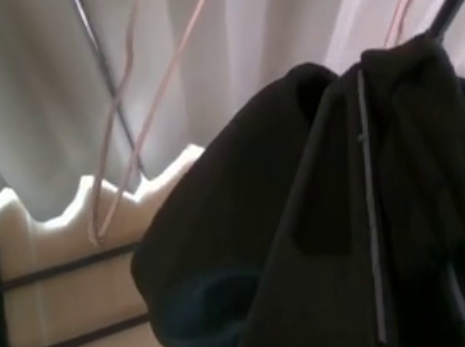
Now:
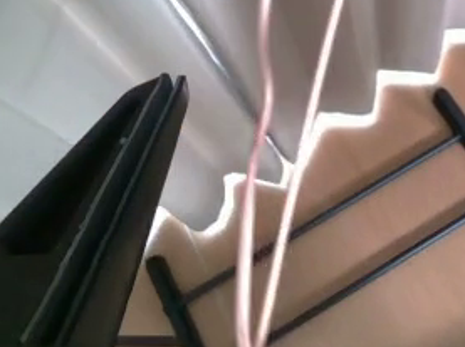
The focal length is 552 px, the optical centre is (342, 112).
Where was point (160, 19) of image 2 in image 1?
[59, 12]
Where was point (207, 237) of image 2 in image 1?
[46, 230]
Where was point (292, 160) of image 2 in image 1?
[150, 176]
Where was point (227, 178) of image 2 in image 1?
[84, 179]
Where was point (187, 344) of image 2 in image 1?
out of view
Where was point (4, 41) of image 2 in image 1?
out of view
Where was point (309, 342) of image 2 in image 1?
out of view
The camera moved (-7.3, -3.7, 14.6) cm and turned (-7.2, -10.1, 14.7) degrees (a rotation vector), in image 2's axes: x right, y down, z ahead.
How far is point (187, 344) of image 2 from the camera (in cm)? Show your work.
Same point in image 1: out of view, so can't triangulate
Depth by eye ≈ 112.7 cm
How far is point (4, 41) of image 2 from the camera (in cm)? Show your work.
Same point in image 1: out of view, so can't triangulate
Depth by eye ≈ 58.3 cm
